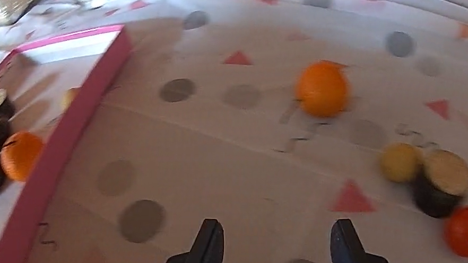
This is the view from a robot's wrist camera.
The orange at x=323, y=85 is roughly 4 centimeters across.
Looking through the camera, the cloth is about 23 centimeters away.
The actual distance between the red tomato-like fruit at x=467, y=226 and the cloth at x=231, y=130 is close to 17 centimeters.
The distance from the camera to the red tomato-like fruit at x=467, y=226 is 16 centimeters.
